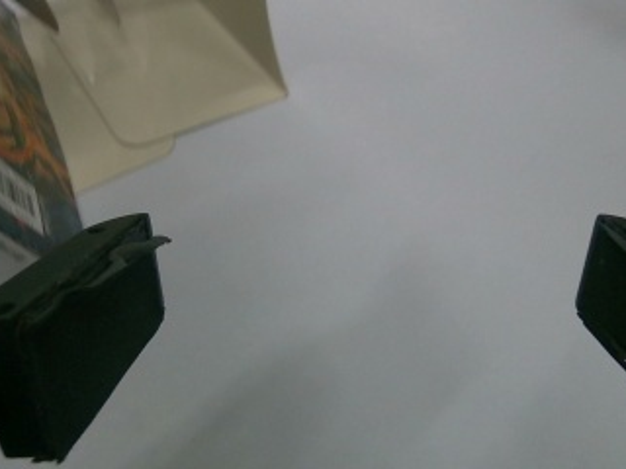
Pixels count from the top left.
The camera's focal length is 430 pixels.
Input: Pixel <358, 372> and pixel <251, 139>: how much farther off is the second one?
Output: 6.0cm
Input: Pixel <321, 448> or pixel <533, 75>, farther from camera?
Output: Pixel <533, 75>
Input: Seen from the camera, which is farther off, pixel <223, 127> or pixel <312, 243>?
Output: Pixel <223, 127>
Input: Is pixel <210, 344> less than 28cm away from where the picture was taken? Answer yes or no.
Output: Yes
